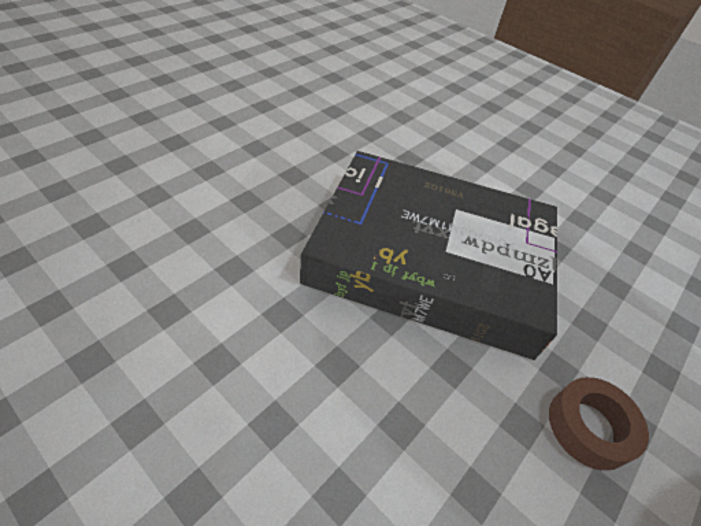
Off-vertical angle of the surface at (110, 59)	90 degrees
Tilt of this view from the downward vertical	41 degrees
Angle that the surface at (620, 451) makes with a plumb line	90 degrees
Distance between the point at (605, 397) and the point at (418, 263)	15.3 centimetres
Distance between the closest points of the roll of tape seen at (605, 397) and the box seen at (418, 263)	2.7 centimetres
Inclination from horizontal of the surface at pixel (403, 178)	0 degrees
